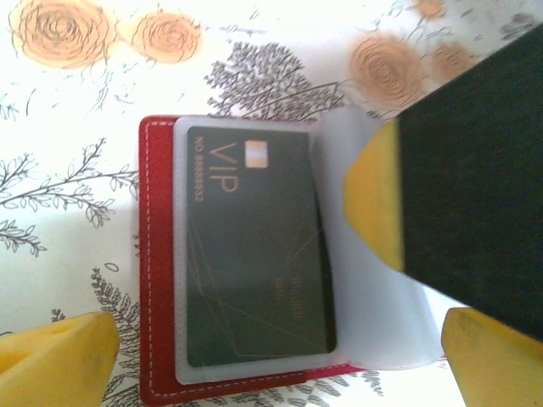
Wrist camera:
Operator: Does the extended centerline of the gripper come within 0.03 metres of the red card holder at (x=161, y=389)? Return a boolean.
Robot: False
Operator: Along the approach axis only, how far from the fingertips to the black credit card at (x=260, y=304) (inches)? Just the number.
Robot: 0.8
